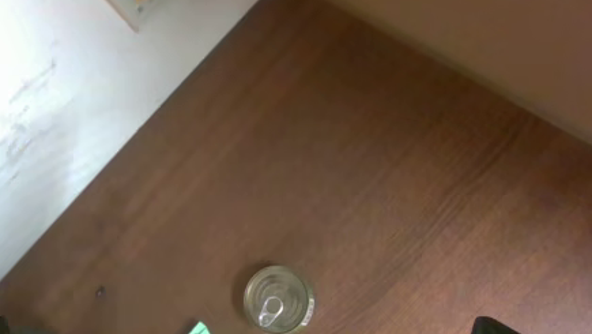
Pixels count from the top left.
Compared with the surface at (23, 111), is the surface at (116, 92) farther from the camera? Yes or no?
Yes.
Is the surface at (489, 117) less than 40 centimetres away from where the picture was taken? Yes or no?
No.
What's the straight distance from the surface at (154, 68) over to the surface at (23, 111)?
18.6 centimetres.
Distance of the surface at (48, 262) from the lens?
61.2 centimetres.
ok so the surface at (236, 321) and the surface at (154, 68), which one is further away from the camera in this shot
The surface at (154, 68).
In this picture, how far from the camera is the surface at (509, 296)?
47.5 centimetres.
